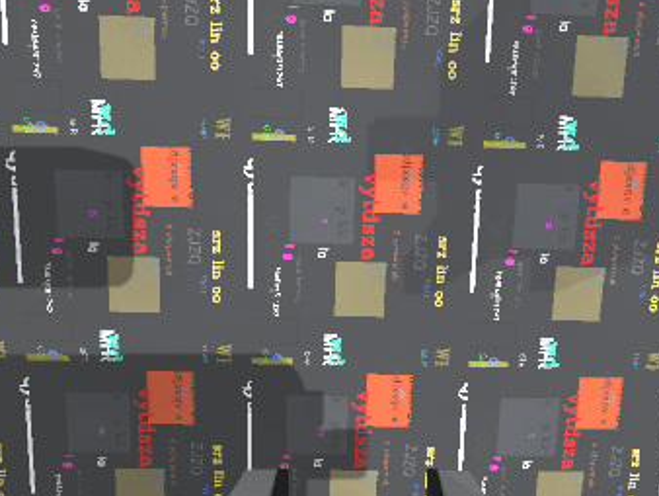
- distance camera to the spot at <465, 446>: 20.3 centimetres
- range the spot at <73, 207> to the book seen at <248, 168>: 4.4 centimetres
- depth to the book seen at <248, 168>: 19.1 centimetres
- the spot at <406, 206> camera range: 19.3 centimetres
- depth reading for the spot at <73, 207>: 19.1 centimetres
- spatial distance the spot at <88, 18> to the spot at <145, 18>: 1.3 centimetres
